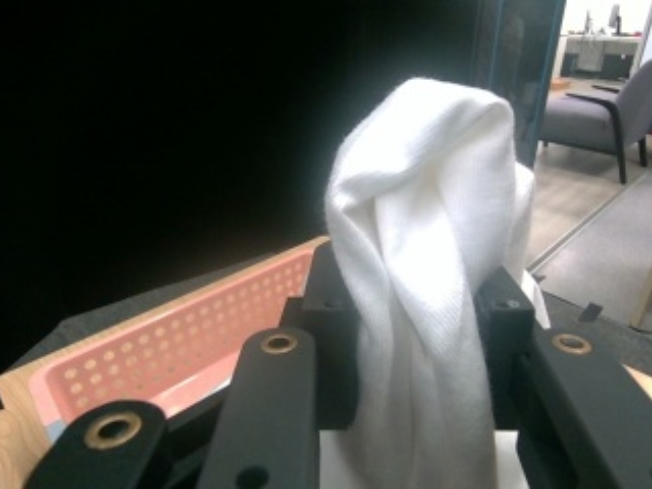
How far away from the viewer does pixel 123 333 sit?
395 millimetres

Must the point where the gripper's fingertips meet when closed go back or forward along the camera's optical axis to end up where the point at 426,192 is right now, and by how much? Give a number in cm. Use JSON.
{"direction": "back", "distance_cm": 3.5}

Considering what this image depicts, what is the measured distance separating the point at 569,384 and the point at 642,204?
295.7 cm

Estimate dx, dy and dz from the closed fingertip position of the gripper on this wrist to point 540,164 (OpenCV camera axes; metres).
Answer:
(1.531, -0.587, 2.957)

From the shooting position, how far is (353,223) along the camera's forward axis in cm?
7.5

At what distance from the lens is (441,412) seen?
7.3 cm

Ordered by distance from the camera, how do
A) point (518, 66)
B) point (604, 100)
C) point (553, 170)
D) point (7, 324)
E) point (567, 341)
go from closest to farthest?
point (567, 341) < point (7, 324) < point (518, 66) < point (604, 100) < point (553, 170)

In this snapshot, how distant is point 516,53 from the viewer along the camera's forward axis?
1.438 m

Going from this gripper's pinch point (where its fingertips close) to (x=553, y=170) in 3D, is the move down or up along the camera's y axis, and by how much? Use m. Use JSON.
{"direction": "up", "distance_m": 0.523}

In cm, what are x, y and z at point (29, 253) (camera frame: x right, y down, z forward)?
(-70.5, 2.2, 111.2)

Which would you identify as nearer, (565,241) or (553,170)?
(565,241)

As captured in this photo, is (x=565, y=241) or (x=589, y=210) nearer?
(x=565, y=241)

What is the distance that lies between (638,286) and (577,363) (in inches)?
80.99

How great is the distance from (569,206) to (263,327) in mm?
2422

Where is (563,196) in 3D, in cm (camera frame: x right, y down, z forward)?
(141.9, -28.7, 253.3)

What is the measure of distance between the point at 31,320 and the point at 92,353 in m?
0.978

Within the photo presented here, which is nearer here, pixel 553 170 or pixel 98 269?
pixel 98 269

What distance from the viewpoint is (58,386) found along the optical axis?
0.366 meters

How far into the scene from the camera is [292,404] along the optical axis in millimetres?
57

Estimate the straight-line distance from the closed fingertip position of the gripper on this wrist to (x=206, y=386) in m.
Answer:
0.382

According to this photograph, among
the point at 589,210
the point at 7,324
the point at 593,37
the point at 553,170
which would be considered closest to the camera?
the point at 7,324

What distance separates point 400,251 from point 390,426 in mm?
32

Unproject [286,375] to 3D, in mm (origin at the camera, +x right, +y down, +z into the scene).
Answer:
(-5, 18, 62)

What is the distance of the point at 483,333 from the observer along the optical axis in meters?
0.074

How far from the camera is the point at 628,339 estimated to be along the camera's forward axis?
1447 mm

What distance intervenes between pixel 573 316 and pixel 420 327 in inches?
68.68

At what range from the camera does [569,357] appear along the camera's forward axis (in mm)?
64
